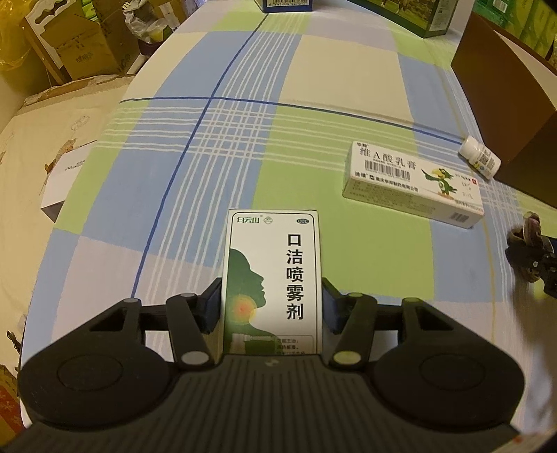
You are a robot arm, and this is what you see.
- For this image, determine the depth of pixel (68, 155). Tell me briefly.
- Roughly 34.2 cm.
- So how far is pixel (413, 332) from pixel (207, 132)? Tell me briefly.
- Around 22.8 cm.
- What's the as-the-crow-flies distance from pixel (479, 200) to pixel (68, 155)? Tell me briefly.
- About 57.1 cm, straight-line.
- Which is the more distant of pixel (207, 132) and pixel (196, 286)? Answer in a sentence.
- It would be pixel (207, 132).
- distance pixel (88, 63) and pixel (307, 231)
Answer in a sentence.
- My estimate is 113.0 cm.
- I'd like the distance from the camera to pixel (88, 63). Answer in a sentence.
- That's 69.8 cm.
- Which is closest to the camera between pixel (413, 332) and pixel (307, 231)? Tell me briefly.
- pixel (413, 332)
